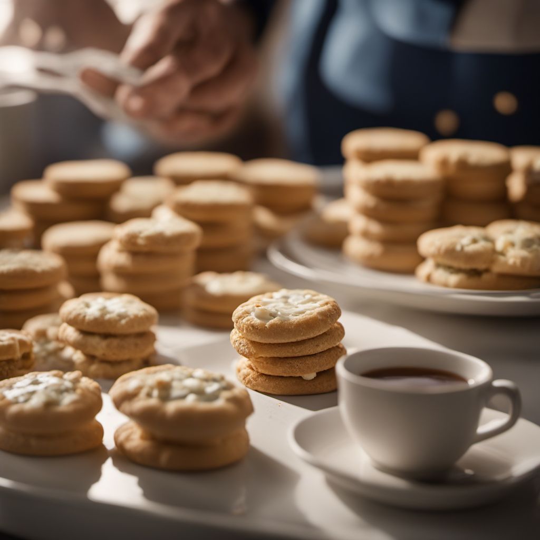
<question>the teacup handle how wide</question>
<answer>0.02 metres</answer>
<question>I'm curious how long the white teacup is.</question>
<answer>0.10 metres</answer>
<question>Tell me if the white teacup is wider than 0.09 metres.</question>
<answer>no</answer>
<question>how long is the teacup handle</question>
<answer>0.03 metres</answer>
